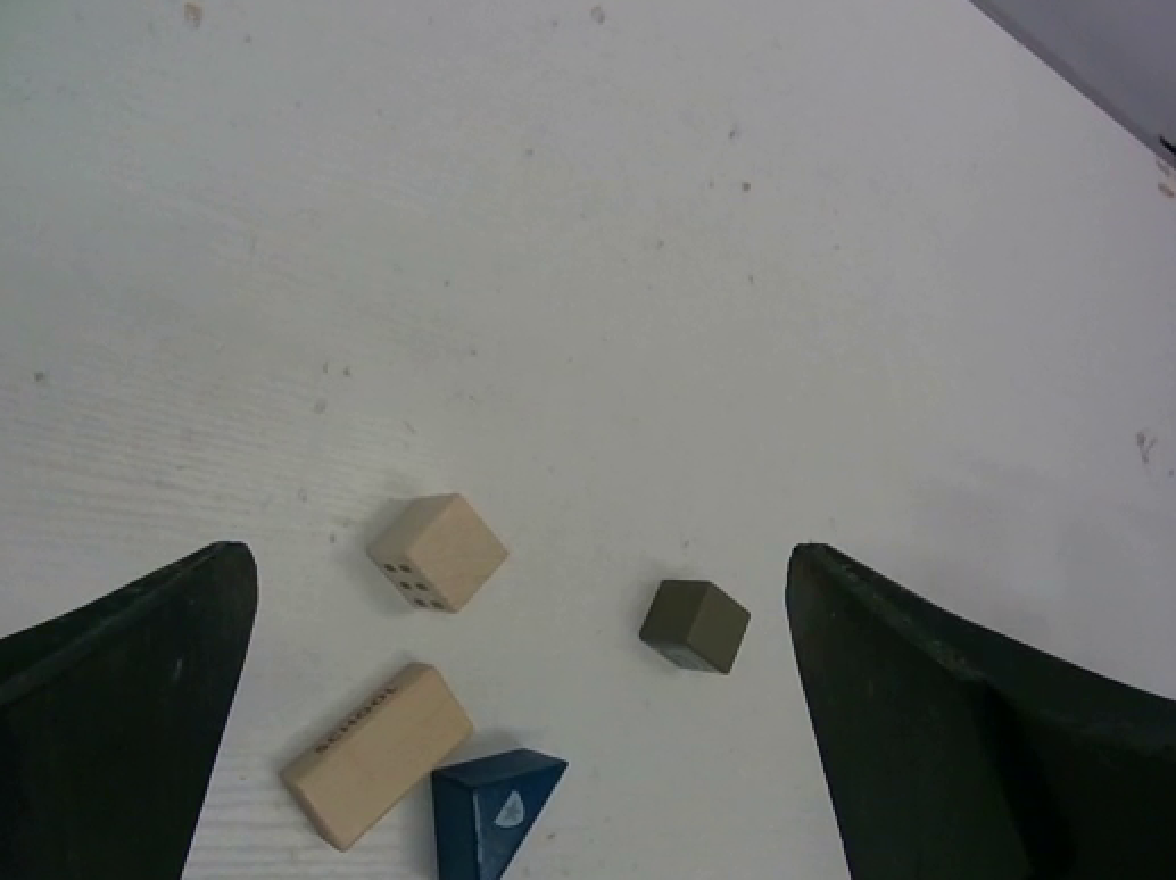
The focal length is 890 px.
### Starting at the long tan block at (396, 737) and applying the offset to the dark grey cube at (694, 624) twice, on which side of the dark grey cube at (694, 624) do you land, left or right?
Options: right | left
right

### If a robot used the tan cube at (437, 553)'s position as its estimate of where the dark grey cube at (694, 624) is, which way would that estimate be off in the image, left or right?
Options: right | left
left

### Sweeping upward from the bottom border of the picture, would the long tan block at (396, 737) be reached after the tan cube at (437, 553)?
Options: yes | no
no

